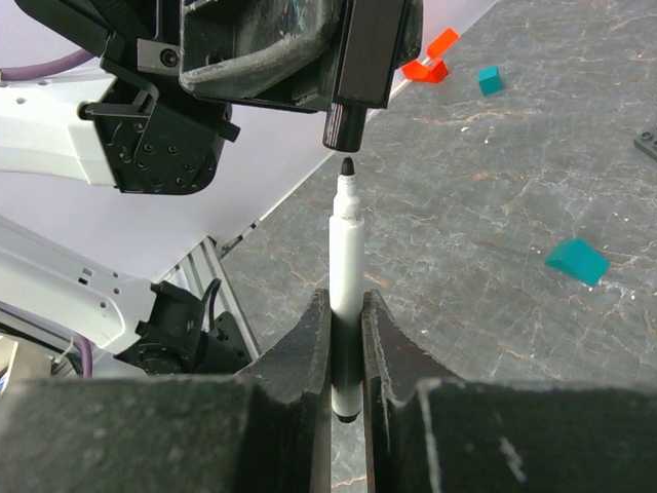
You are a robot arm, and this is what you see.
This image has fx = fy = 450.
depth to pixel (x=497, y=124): 21.2in.
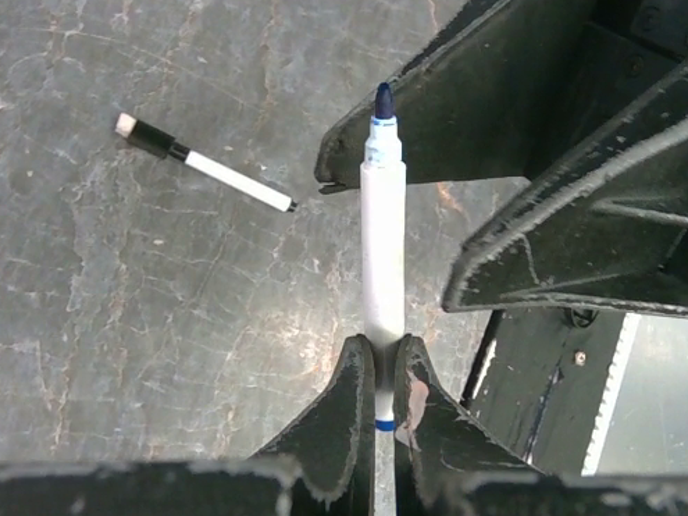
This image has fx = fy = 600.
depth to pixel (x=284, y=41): 16.0in.
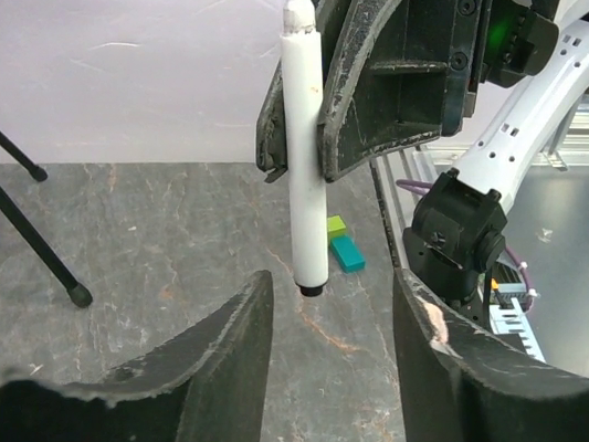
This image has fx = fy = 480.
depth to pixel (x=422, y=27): 6.2in.
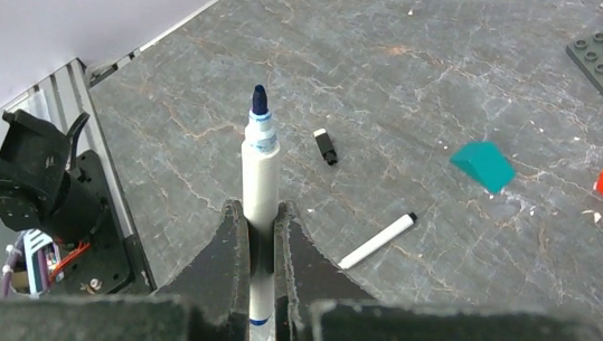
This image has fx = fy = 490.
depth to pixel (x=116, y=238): 19.0in.
